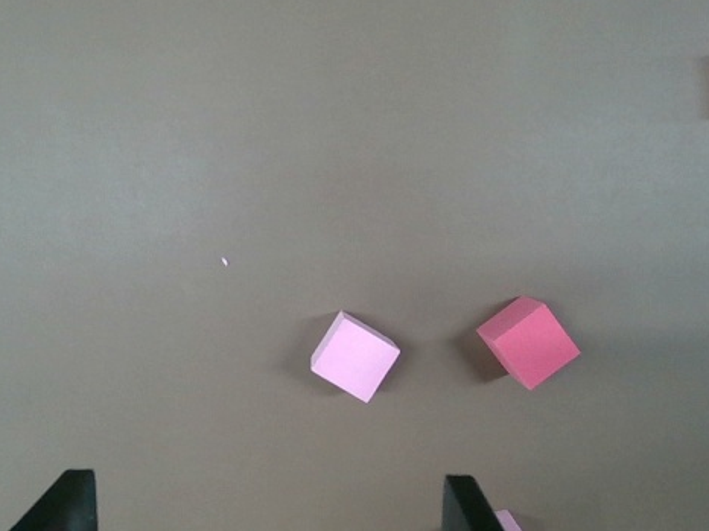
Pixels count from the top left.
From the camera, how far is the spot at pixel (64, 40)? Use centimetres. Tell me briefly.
The range from the camera to the spot at pixel (64, 40) is 56.8 centimetres.
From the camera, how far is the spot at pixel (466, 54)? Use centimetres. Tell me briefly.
The range from the camera to the spot at pixel (466, 54) is 60.2 centimetres.
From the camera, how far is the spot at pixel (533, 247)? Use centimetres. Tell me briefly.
The range from the camera to the spot at pixel (533, 247) is 62.1 centimetres.
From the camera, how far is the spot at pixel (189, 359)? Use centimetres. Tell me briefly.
The range from the camera to the spot at pixel (189, 359) is 59.9 centimetres.
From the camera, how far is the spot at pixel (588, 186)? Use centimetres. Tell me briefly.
The range from the camera to the spot at pixel (588, 186) is 62.1 centimetres.
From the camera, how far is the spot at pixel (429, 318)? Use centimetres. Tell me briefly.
The range from the camera to the spot at pixel (429, 318) is 61.7 centimetres.
